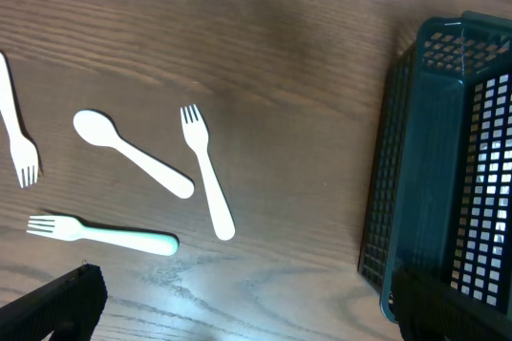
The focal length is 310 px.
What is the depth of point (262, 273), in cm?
35.8
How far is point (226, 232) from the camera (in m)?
0.356
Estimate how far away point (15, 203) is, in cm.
34.3
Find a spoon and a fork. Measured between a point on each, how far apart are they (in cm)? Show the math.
Spoon: at (95, 128), depth ≈ 35.2 cm
Fork: at (25, 156), depth ≈ 34.5 cm
Gap in the image plane ≈ 8.2 cm
Depth gap = 35.2 - 34.5 = 0.7 cm
Total distance = sqrt(gap in the image plane^2 + depth gap^2) = sqrt(8.2^2 + 0.7^2) = 8.2 cm
